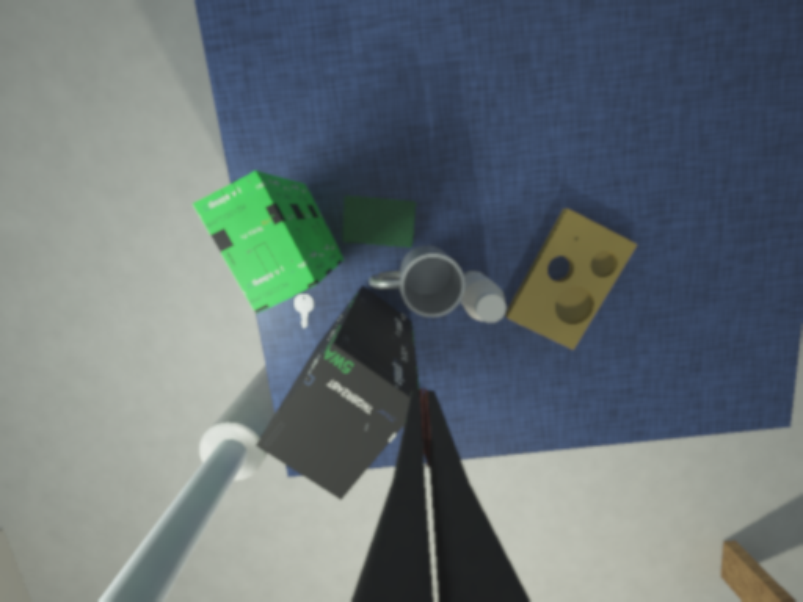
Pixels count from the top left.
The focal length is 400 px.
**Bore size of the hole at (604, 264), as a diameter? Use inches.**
1.4

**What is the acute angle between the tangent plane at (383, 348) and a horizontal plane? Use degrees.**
90

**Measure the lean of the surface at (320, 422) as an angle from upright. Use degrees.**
90

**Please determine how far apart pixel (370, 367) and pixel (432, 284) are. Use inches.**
9.5

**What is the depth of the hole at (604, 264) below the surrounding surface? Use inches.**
0.4

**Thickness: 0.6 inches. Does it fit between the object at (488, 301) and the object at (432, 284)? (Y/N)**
N.

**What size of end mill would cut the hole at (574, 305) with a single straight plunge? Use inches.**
2.0

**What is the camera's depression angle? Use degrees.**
77

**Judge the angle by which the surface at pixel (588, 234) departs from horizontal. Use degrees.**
0

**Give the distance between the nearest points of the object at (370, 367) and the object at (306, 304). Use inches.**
1.0

